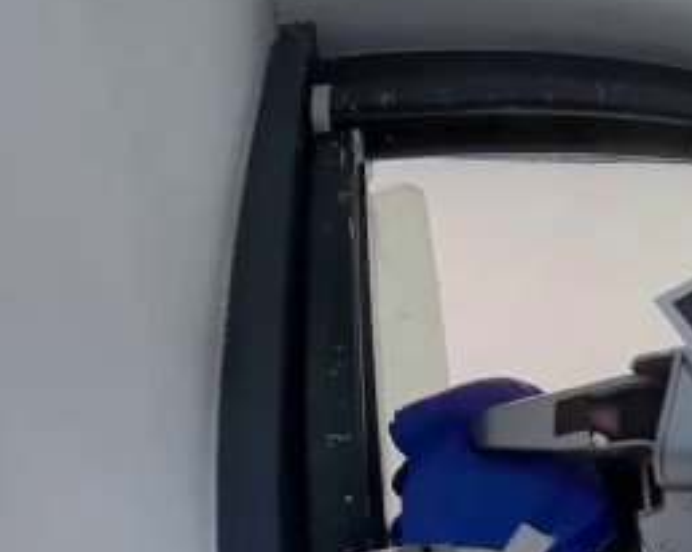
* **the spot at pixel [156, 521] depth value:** 15.2cm
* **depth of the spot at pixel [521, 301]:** 35.3cm
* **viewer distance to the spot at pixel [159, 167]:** 20.4cm
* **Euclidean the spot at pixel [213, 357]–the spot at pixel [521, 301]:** 27.0cm
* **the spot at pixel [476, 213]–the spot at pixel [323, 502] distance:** 31.5cm
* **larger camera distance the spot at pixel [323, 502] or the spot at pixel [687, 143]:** the spot at pixel [687, 143]
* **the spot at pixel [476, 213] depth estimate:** 40.7cm
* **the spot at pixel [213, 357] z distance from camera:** 23.3cm
